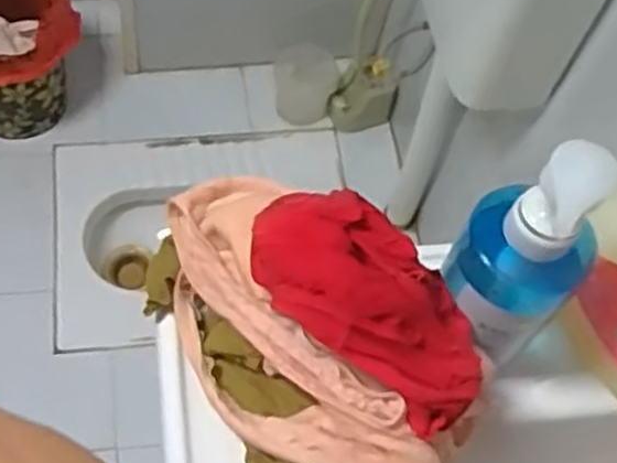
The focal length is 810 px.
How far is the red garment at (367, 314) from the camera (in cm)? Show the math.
Endpoints: (265, 207), (479, 396)
True size: about 15.4 cm
Size in the image = sqrt((479 - 265)^2 + (396 - 207)^2) = 286 px
Distance from the camera = focal length * true size / size in the image = 810 * 15.4 / 286 = 43.6 cm
